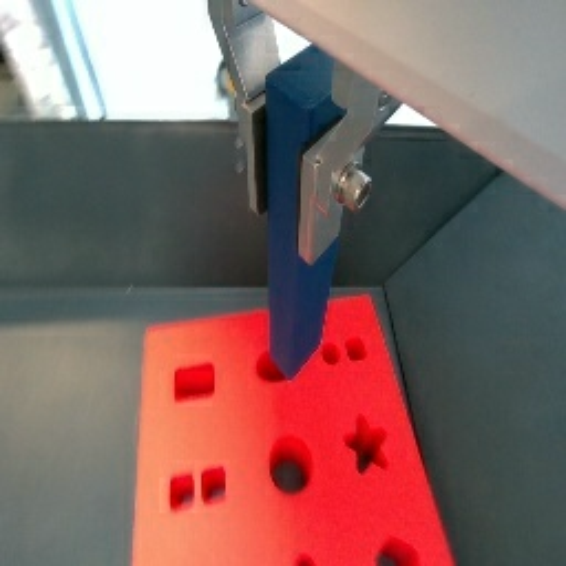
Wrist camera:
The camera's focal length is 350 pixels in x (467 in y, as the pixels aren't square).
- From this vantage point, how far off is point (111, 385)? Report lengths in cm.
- I'd estimate 35.6 centimeters.
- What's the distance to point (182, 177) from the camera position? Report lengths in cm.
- Around 35.7 centimeters.
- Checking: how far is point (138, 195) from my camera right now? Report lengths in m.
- The depth is 0.362 meters.
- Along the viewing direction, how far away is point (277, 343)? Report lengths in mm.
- Estimated at 224 millimeters.
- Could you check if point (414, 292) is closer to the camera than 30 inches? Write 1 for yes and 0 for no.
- 1
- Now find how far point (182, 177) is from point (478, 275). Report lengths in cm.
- Roughly 30.9 centimeters in a straight line.
